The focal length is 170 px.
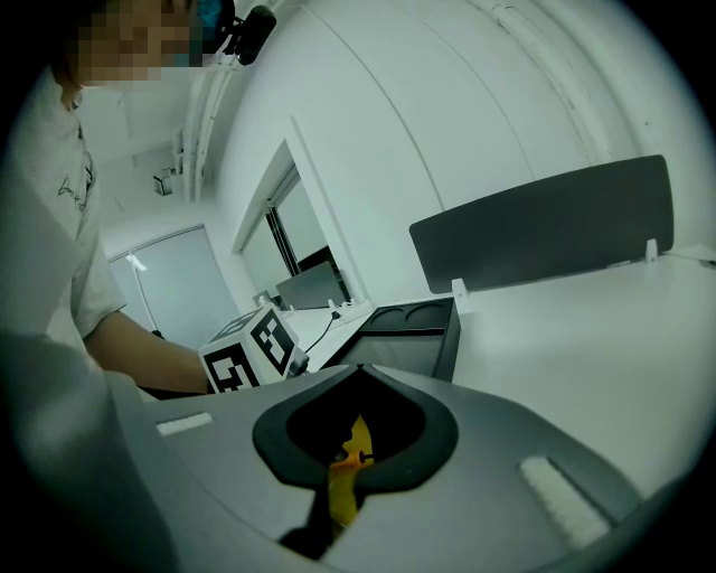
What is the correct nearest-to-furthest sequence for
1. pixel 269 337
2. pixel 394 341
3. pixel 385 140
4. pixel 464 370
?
pixel 269 337 → pixel 464 370 → pixel 394 341 → pixel 385 140

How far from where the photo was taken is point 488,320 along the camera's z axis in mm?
320

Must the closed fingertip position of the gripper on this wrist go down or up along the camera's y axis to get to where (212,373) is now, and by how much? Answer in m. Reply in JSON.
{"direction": "down", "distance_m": 0.027}

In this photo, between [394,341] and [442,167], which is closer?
[394,341]

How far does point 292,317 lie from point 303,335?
45.9 cm

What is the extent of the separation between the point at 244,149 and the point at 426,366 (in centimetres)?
187.3

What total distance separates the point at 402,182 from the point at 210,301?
8.978ft

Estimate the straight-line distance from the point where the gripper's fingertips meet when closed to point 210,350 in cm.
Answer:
12.0

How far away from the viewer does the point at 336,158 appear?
2.151 ft

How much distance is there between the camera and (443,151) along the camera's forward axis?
16.74 inches

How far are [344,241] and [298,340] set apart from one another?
673mm

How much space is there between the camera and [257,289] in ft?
7.594

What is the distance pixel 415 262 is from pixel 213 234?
286.7cm

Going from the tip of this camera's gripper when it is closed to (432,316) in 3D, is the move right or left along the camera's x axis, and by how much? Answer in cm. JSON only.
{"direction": "right", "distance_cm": 15.0}

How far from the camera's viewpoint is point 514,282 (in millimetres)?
364

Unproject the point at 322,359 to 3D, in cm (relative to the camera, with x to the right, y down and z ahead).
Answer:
(-10.6, 22.3, 46.0)

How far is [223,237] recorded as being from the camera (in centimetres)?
212.2

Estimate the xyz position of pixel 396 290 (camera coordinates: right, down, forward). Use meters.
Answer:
(0.166, 0.033, 0.742)

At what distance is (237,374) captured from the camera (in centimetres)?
11.1

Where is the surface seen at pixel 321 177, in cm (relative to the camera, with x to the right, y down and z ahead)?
(-18.5, -51.9, 74.2)

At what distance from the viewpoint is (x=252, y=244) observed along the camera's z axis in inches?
74.19

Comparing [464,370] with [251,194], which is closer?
[464,370]

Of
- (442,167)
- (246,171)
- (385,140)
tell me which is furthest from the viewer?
(246,171)

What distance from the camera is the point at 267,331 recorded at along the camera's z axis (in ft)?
0.472

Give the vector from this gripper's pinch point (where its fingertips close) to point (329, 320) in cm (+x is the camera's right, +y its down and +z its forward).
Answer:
(-12.9, 11.9, 64.6)

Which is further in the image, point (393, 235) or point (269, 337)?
point (393, 235)

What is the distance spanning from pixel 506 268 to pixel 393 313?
0.331 m
